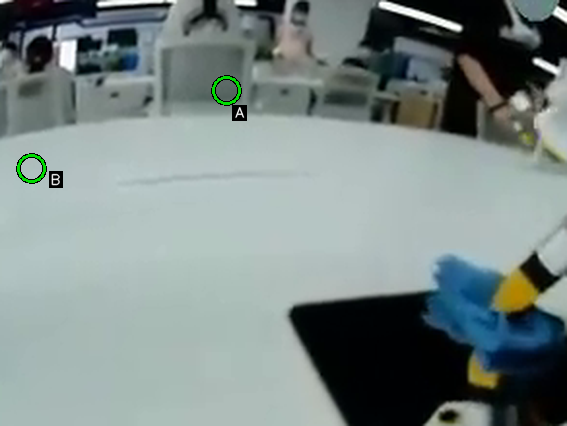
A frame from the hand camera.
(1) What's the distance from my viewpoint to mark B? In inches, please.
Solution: 26.2 inches
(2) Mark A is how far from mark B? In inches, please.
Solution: 51.6 inches
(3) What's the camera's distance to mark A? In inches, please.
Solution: 73.9 inches
